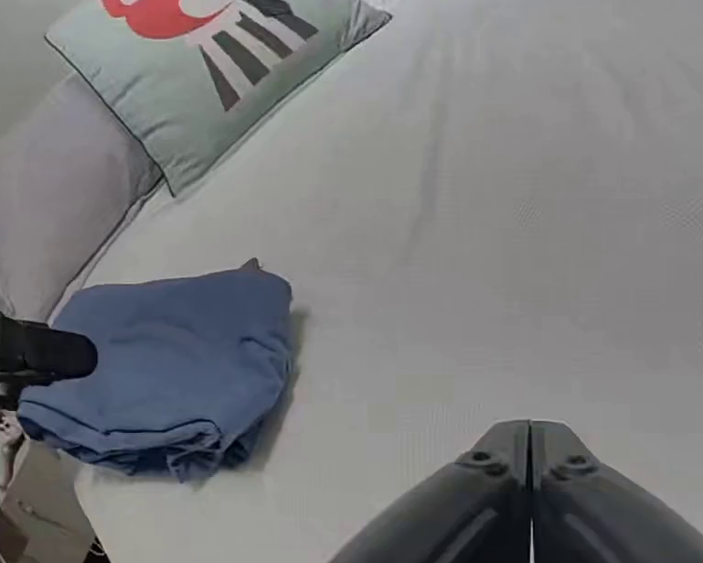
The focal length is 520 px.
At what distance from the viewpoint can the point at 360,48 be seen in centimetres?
72.9

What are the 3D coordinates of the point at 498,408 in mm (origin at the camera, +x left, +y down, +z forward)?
(-69, 64, 246)

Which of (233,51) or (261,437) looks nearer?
(261,437)

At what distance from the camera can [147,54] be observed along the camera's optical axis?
2.245 feet

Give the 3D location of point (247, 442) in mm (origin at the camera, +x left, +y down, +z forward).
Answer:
(72, 103, 334)

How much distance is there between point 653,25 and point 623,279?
11.63 inches

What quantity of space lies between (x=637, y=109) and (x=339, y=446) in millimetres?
303

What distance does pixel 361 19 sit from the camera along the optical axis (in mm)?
741

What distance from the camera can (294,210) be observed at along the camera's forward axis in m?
0.495

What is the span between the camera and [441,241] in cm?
35.0

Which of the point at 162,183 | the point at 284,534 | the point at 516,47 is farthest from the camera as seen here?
the point at 162,183

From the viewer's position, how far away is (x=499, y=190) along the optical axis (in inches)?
13.69

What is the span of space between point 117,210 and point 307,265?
486mm

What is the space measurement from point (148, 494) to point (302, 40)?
59.5 cm

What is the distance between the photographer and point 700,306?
208 millimetres

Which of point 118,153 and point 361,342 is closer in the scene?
point 361,342

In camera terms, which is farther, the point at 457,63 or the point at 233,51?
the point at 233,51

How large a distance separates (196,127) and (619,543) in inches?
27.65

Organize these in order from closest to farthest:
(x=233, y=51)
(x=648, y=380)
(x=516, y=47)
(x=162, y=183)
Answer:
1. (x=648, y=380)
2. (x=516, y=47)
3. (x=233, y=51)
4. (x=162, y=183)

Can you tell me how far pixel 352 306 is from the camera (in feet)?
1.181

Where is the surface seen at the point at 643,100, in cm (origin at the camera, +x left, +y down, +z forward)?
(-20.9, -13.3, 32.1)

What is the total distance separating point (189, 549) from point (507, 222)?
11.70 inches

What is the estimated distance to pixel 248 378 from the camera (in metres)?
0.338
